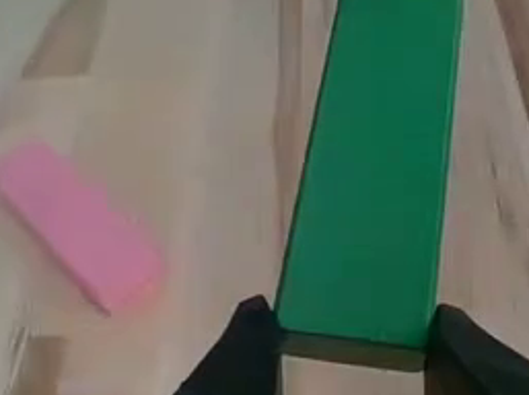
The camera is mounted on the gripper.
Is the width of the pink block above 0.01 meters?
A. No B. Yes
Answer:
B.
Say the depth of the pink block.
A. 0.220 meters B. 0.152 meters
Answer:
A.
